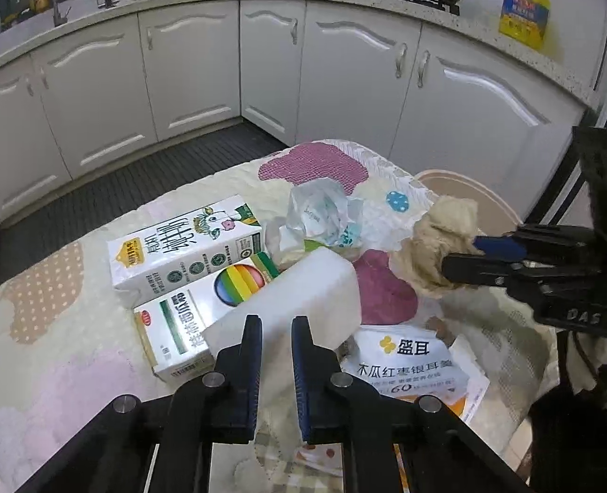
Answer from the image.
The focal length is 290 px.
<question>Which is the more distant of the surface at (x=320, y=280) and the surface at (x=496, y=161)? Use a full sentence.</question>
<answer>Of the surface at (x=320, y=280) and the surface at (x=496, y=161), the more distant from the viewpoint is the surface at (x=496, y=161).</answer>
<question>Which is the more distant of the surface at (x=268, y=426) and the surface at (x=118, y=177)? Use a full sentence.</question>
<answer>Of the surface at (x=268, y=426) and the surface at (x=118, y=177), the more distant from the viewpoint is the surface at (x=118, y=177).</answer>
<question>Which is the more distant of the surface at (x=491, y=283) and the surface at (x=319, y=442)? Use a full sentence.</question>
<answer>Of the surface at (x=491, y=283) and the surface at (x=319, y=442), the more distant from the viewpoint is the surface at (x=491, y=283).</answer>
